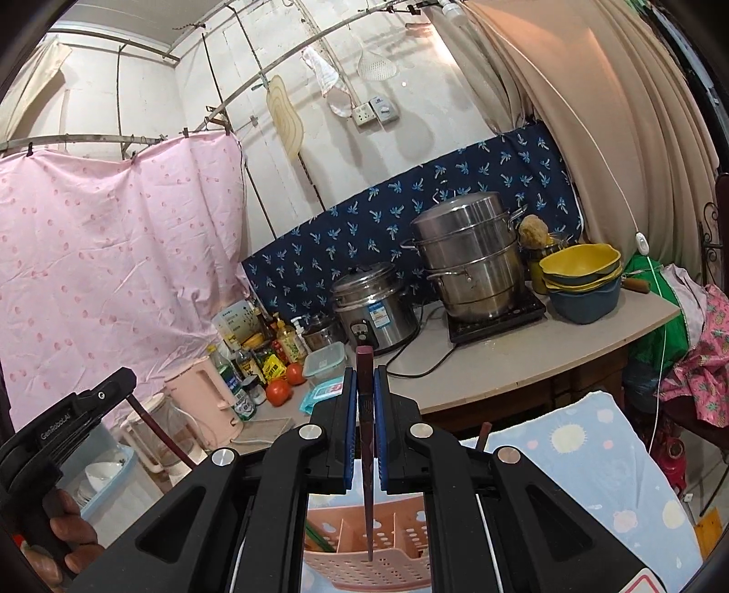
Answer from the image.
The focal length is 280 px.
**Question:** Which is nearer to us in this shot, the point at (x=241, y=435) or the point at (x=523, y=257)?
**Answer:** point at (x=241, y=435)

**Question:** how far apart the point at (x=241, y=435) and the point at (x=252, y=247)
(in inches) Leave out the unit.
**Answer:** 37.3

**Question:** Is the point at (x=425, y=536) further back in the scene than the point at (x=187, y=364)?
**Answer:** no

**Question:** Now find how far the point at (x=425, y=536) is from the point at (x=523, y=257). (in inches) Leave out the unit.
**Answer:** 32.7

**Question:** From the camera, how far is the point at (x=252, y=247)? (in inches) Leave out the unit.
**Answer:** 52.2

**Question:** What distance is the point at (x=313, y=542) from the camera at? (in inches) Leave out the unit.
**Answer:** 10.1

